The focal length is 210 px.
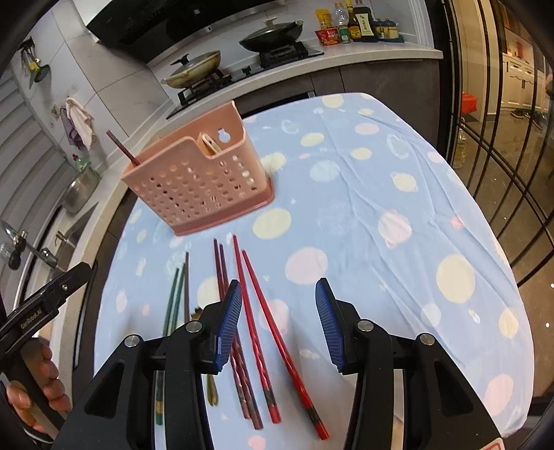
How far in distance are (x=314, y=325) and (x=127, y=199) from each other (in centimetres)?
67.6

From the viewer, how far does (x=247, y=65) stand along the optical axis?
97.4 centimetres

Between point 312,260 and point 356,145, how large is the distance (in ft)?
0.720

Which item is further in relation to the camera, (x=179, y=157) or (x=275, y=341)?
(x=179, y=157)

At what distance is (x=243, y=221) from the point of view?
0.307 metres

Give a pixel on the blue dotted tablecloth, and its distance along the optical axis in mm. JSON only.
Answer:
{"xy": [381, 194], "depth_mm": 252}

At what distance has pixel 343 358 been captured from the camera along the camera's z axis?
0.209ft

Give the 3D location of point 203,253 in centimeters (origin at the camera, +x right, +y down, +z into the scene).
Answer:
(-10.9, 3.1, 29.8)

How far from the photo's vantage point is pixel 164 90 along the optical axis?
1035mm

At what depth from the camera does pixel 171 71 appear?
0.940 m

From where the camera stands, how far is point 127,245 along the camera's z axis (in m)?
0.393

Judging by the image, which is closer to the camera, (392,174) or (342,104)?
(392,174)

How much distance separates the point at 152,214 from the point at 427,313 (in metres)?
0.510

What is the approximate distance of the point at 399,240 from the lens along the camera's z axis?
0.211 meters

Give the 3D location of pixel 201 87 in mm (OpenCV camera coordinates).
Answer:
(-385, -729, 849)

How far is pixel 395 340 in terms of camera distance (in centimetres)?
6.8

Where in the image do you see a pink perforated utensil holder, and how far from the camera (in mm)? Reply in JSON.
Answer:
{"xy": [197, 177], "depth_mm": 257}

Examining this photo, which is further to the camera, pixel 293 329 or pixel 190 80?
pixel 190 80

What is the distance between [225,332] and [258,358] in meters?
0.139
